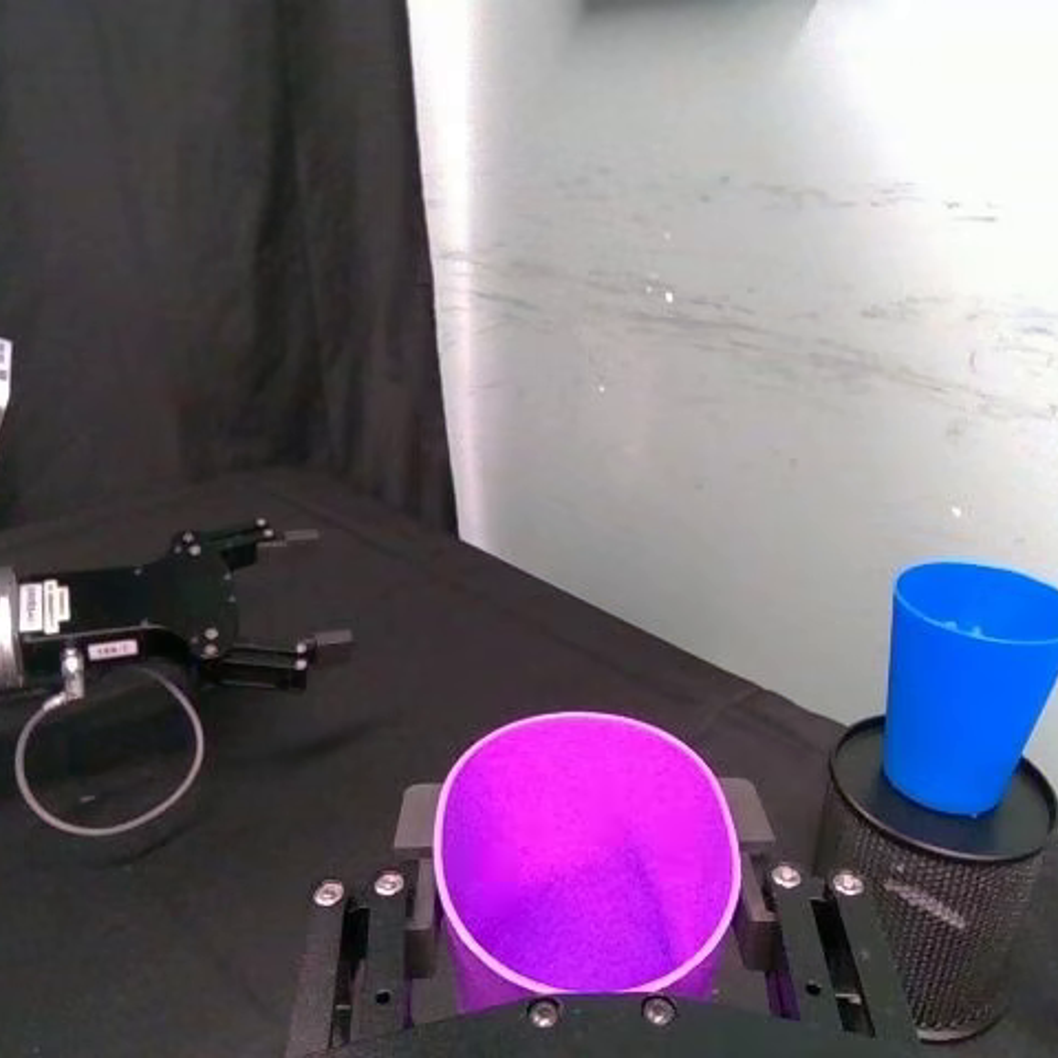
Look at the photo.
**Question:** Which one's nearer, the purple cup at <585, 825> or the blue cup at <955, 605>?
**Answer:** The purple cup

**Question:** How long do you think the blue cup at <955, 605> is?
**Answer:** About 9.5 centimeters

